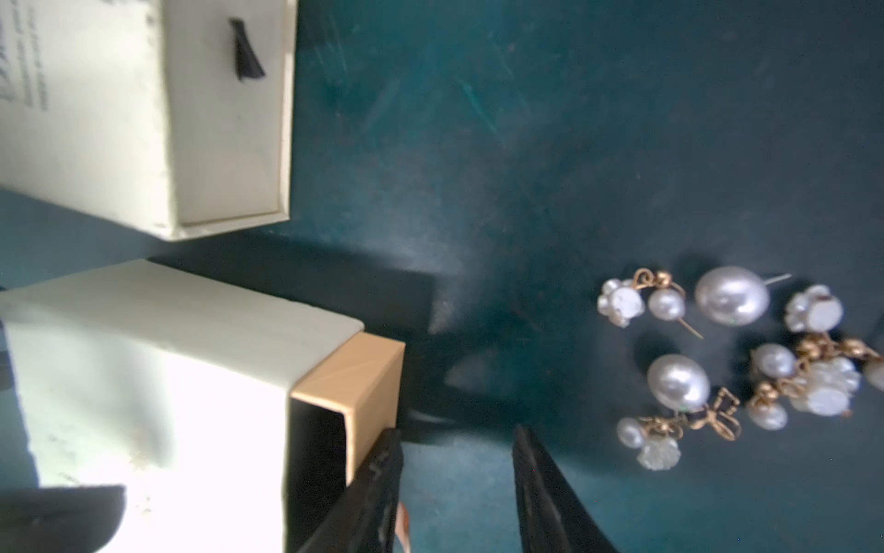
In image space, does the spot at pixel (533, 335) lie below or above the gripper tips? Above.
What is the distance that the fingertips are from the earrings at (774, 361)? Around 9.3 cm.
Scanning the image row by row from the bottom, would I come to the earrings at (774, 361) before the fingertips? No.
